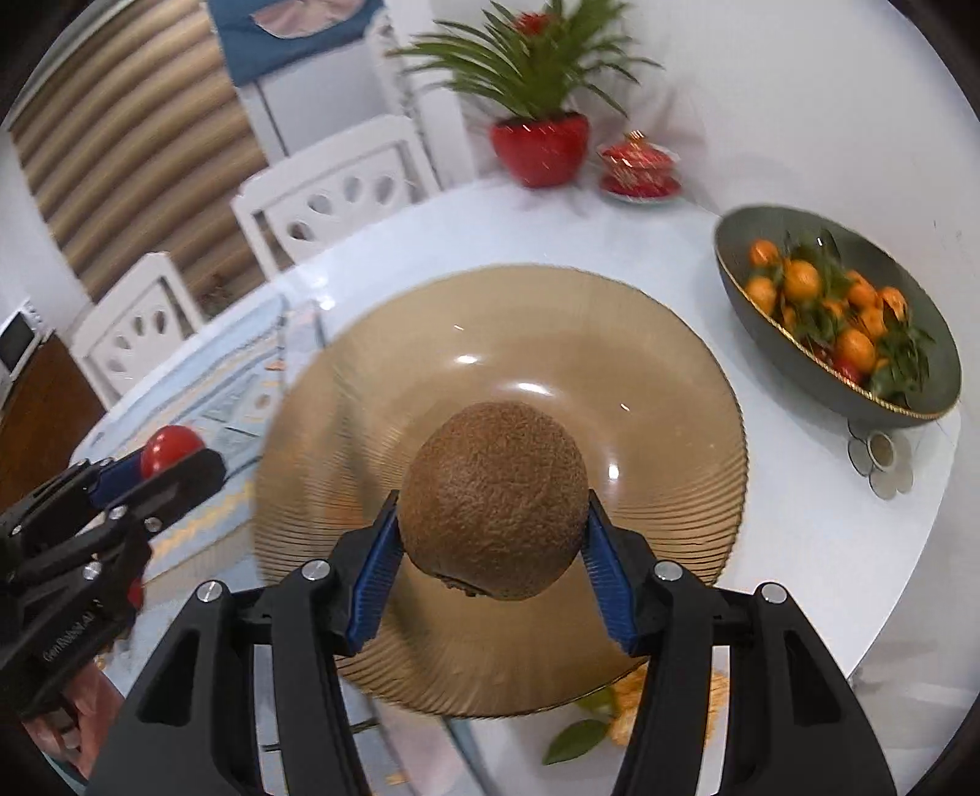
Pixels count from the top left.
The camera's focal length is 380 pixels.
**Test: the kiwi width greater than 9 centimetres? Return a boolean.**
False

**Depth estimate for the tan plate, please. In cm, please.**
About 25.7 centimetres.

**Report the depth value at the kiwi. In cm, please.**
About 8.8 centimetres.

